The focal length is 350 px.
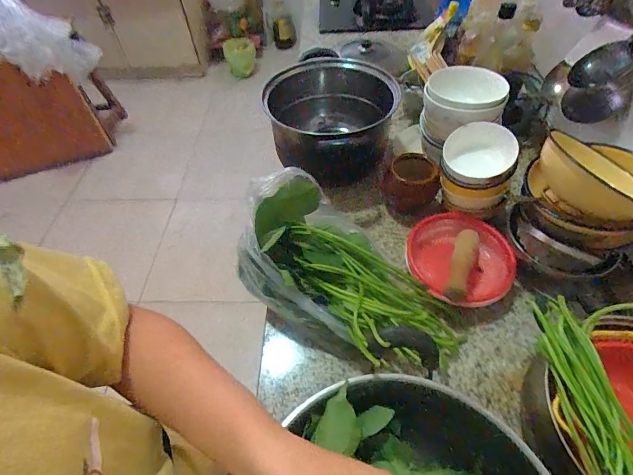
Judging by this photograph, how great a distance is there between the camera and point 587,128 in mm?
601

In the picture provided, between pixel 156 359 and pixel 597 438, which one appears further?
pixel 597 438

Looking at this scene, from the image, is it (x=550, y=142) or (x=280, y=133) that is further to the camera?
(x=280, y=133)

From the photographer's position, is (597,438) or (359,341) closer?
(597,438)

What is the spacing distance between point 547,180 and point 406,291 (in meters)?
0.277

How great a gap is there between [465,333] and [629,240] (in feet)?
0.867

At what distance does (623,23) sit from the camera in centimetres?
58.2

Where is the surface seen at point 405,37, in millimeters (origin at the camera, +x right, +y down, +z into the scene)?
(266, -601, 1055)

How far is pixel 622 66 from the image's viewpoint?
22.02 inches

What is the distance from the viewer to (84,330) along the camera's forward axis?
265 millimetres

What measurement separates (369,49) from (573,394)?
3.273 feet

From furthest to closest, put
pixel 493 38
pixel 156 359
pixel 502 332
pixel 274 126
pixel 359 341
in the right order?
pixel 493 38 > pixel 274 126 > pixel 502 332 > pixel 359 341 > pixel 156 359

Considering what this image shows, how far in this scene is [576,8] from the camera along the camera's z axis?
63.7 centimetres

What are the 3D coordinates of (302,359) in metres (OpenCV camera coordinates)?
(-0.023, 0.195, 0.559)

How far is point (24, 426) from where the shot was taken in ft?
0.620

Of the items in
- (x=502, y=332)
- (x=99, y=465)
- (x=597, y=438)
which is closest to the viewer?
(x=99, y=465)

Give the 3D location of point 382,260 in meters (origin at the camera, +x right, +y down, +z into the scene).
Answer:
(0.113, 0.040, 0.604)

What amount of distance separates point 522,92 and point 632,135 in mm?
319

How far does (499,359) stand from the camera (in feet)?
1.802

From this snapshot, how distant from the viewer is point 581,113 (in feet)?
1.994

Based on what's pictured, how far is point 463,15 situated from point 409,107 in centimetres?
31.7

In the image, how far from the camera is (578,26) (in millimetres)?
645

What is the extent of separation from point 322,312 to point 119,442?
0.314 meters
